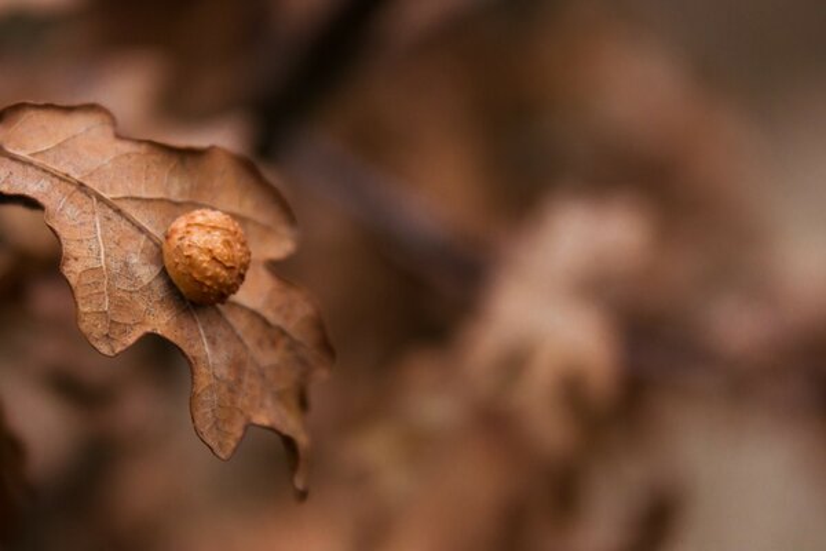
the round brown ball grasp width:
1.5cm
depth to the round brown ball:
27.6cm
